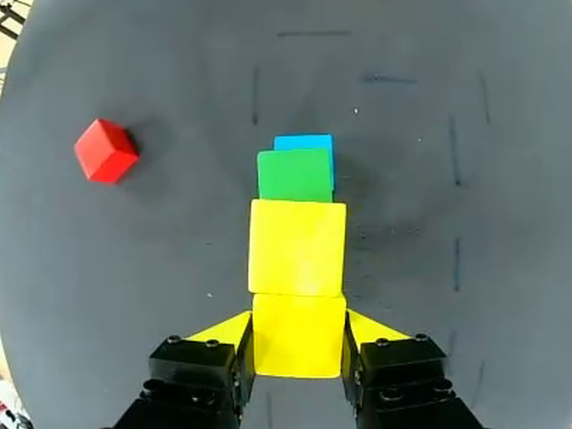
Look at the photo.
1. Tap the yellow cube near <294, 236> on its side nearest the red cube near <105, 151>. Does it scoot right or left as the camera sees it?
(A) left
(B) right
(B)
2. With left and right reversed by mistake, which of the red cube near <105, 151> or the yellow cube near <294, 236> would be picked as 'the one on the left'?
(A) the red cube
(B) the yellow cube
(B)
